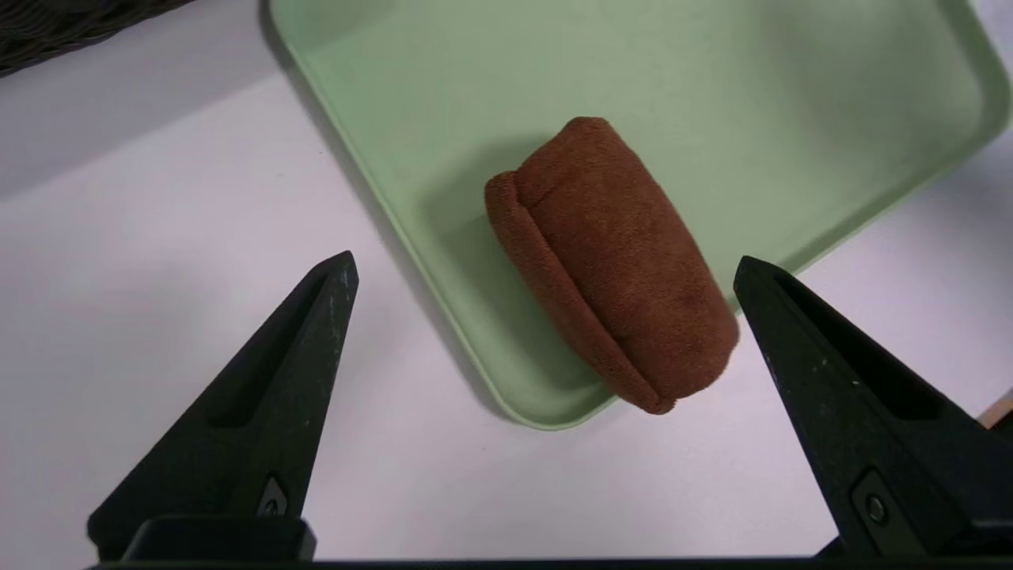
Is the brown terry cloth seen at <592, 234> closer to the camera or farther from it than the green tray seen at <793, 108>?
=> Closer.
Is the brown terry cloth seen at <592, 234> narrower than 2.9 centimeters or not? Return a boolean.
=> False
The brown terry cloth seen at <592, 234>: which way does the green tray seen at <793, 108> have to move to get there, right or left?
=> Left.
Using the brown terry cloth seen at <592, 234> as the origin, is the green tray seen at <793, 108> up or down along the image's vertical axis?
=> Up.
